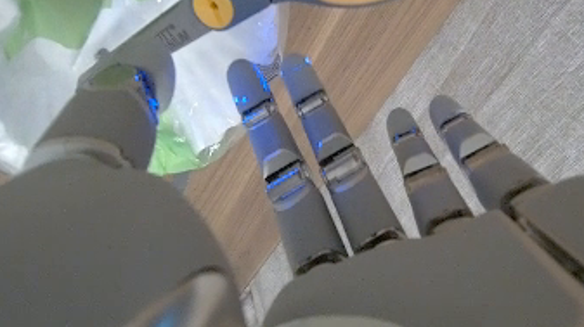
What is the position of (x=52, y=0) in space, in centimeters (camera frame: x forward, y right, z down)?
(13.3, -7.7, -4.9)

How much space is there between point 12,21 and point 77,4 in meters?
0.02

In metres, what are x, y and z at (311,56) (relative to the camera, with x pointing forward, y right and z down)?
(0.354, 0.019, -0.092)

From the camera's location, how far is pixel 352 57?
0.39m

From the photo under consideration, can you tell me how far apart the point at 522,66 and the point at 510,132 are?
0.06m

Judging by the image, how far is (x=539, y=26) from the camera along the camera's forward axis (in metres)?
0.34

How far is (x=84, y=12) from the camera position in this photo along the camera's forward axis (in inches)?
5.54

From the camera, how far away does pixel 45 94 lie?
18.1cm

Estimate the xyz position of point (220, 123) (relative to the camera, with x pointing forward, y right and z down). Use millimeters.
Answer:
(217, -38, -21)

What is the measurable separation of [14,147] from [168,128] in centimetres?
6.9

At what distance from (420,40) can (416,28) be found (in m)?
0.03

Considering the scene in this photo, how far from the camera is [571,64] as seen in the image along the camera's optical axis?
0.33m

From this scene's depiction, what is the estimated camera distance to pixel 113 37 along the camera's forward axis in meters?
0.19

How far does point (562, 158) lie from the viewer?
0.34 metres

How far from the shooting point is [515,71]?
0.37 meters

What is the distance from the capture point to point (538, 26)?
34.5 cm
